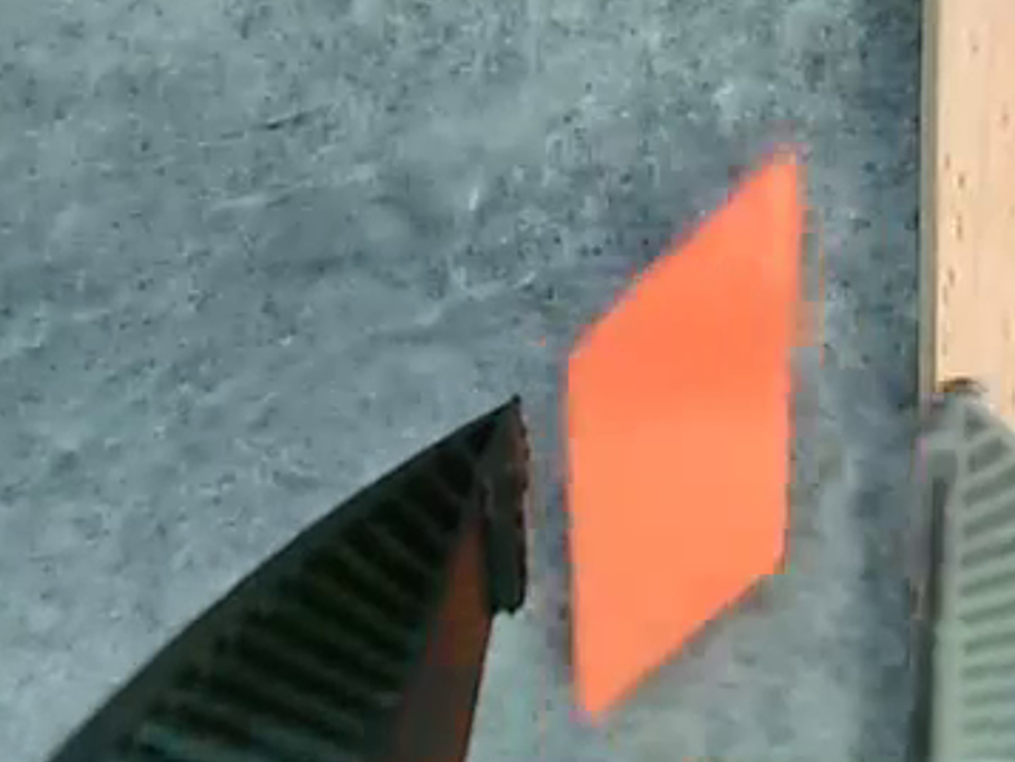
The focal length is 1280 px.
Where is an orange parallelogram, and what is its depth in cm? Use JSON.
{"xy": [678, 459], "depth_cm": 15.4}
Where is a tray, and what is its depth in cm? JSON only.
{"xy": [973, 174], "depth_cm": 13.9}
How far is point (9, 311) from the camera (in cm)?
15.8
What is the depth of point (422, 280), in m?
0.15
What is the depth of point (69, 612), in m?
0.17
